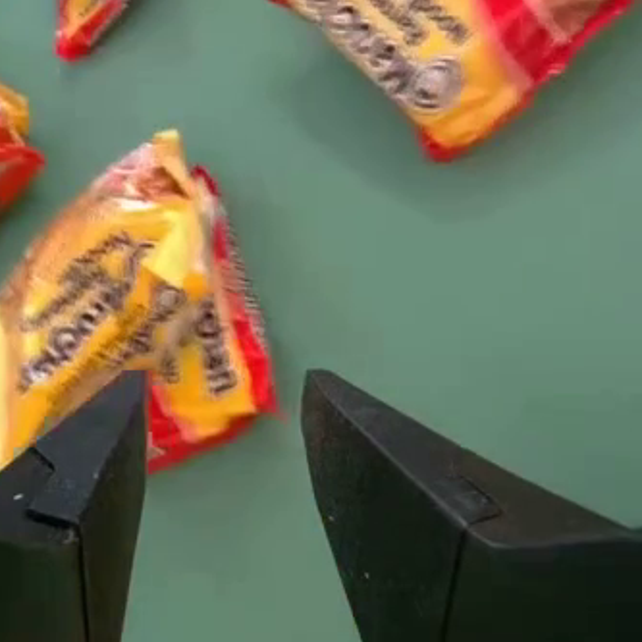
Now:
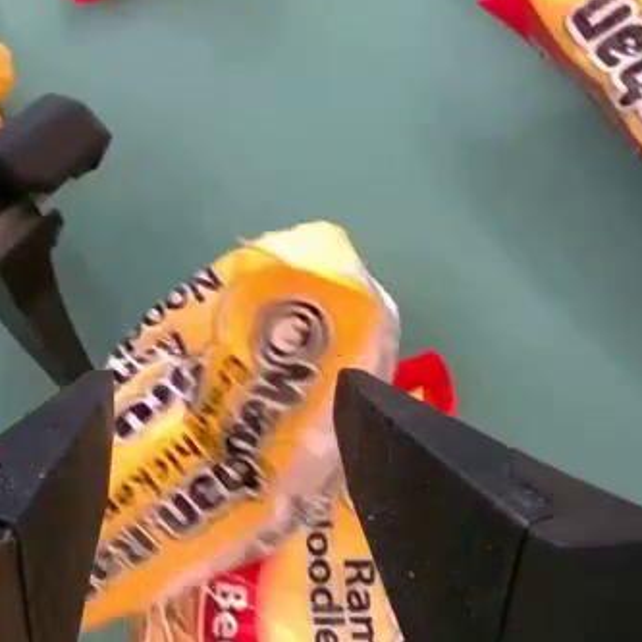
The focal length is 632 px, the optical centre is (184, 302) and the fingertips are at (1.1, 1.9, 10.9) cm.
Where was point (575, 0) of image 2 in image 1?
out of view
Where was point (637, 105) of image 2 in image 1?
[330, 26]
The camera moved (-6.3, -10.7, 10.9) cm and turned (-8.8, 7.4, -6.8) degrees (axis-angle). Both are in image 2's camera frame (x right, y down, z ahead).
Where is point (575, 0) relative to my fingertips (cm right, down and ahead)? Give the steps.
Match in image 1: out of view, so can't triangulate
Estimated depth: about 15.5 cm
Right of the camera = (x - centre x) * depth / focal length = (575 - 184) * 15.5 / 632 = 9.6 cm
Down from the camera = (y - centre y) * depth / focal length = (0 - 302) * 15.5 / 632 = -7.4 cm
Offset = (right, down, depth) - fingertips = (9.6, -7.4, 15.5) - (1.1, 1.9, 10.9) = (8.5, -9.3, 4.6) cm
Between the fingers? no
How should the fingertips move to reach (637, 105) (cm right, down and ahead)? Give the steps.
Match in image 1: (330, 26)
Lens distortion: small
With the camera's turn undone = (330, 26) rotated by (8.8, -7.4, 6.8) degrees = (293, -73)
Parallax in x = 293 - 637 = -344 px
Pixels from centre = 293 - 184 = 109 px
Depth = (focal length * move right - pixels from centre * move ahead) / parallax = (632 * (-6.3) - 109 * 10.9) / (-344) = (-3981.6 - 1188.1) / (-344) = -5169.7 / (-344) = 15.0 cm
Right of the camera: about 10.9 cm
Down from the camera: about -4.7 cm
Offset = (right, down, depth) - fingertips = (10.9, -4.7, 15.0) - (1.1, 1.9, 10.9) = (9.8, -6.6, 4.1) cm
Between the fingers? no
